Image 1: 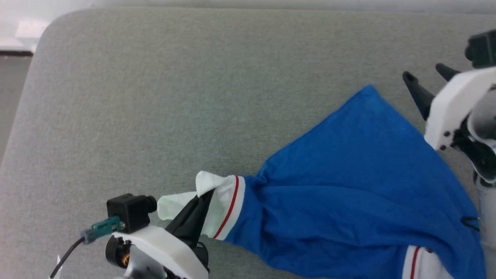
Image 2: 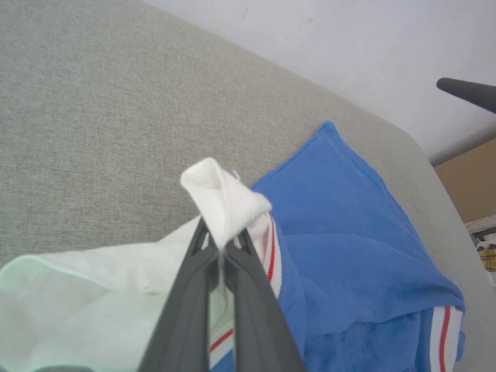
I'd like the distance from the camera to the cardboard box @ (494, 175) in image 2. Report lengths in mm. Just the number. 909
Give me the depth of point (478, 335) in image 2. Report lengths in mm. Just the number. 358
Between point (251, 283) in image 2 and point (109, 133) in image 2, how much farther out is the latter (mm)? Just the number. 105
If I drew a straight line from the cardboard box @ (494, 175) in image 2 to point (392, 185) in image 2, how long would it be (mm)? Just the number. 853
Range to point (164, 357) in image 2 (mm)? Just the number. 50
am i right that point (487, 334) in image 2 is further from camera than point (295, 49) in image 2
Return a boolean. False
